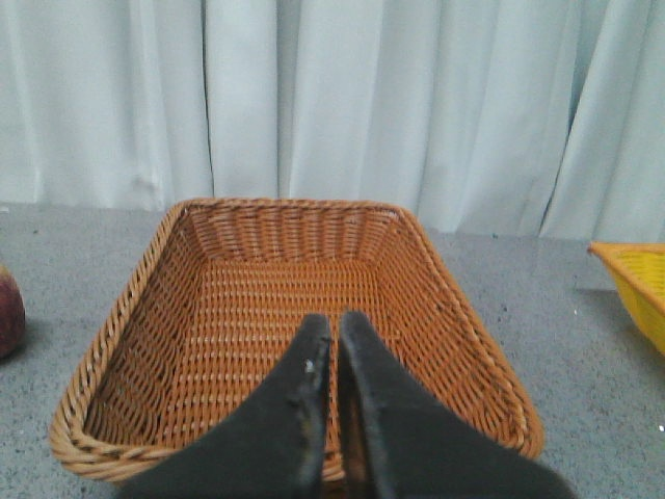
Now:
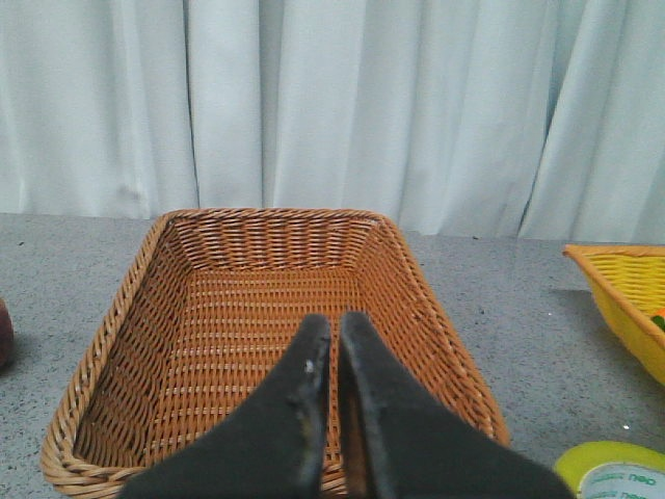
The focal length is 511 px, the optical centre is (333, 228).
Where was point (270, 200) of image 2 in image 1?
[286, 191]
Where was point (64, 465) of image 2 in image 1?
[74, 442]
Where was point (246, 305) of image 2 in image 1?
[262, 295]
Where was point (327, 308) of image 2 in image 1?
[345, 300]
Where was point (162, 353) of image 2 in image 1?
[176, 340]
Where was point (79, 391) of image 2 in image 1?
[91, 370]
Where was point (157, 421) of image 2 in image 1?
[170, 408]
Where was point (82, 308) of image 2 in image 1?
[95, 295]
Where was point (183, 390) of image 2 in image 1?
[197, 377]
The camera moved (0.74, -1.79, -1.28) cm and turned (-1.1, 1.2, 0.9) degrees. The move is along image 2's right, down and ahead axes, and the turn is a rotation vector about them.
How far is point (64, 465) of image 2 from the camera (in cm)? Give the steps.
Match in image 1: (74, 442)
Lens distortion: small
Corrected for the turn = (74, 442) rotated by (1.1, -1.2, -0.9) degrees = (66, 437)
Shift in y = 437 − 465 = -28 px
Pixels from centre = 437 − 228 = 209 px
Depth = (focal length × move down − pixels from centre × move ahead) / shift = (511 × (-1.79) − 209 × (-1.28)) / (-28) = (-914.69 − (-267.52)) / (-28) = -647.17 / (-28) = 23.1 cm
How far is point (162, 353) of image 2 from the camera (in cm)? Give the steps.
Match in image 1: (176, 340)
Lens distortion: small
Corrected for the turn = (176, 340) rotated by (1.1, -1.2, -0.9) degrees = (167, 333)
Shift in y = 333 − 353 = -20 px
Pixels from centre = 333 − 228 = 105 px
Depth = (focal length × move down − pixels from centre × move ahead) / shift = (511 × (-1.79) − 105 × (-1.28)) / (-20) = (-914.69 − (-134.4)) / (-20) = -780.29 / (-20) = 39.0 cm
